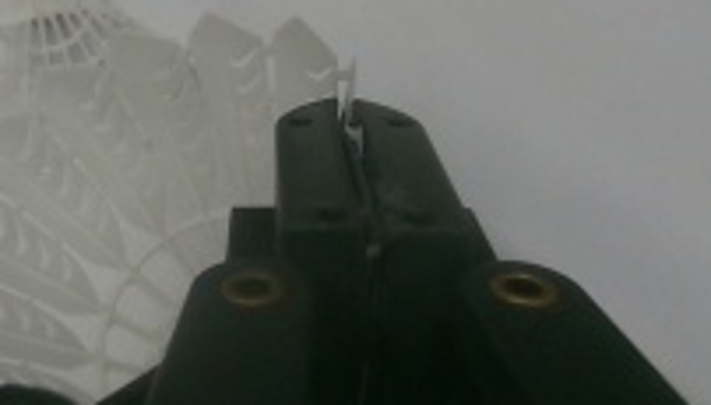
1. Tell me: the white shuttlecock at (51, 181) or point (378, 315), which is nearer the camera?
Point (378, 315)
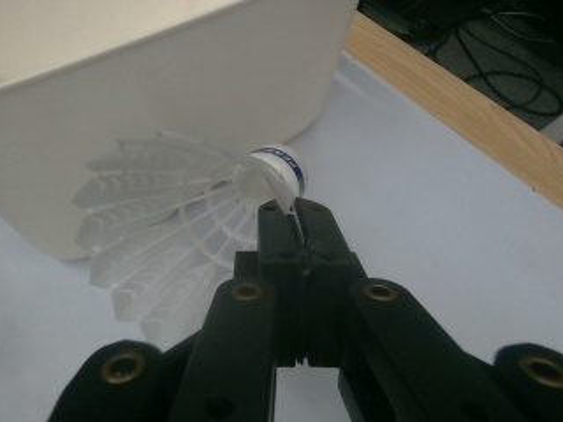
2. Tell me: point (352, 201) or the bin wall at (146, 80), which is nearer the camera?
The bin wall at (146, 80)
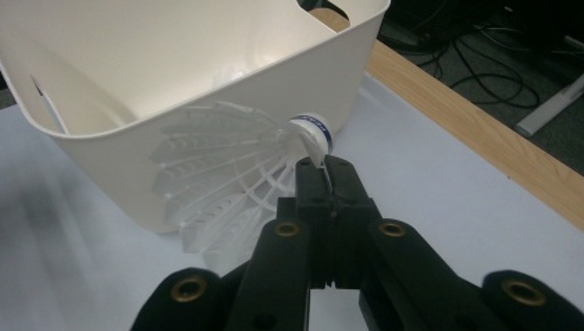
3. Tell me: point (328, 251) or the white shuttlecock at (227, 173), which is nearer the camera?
Point (328, 251)
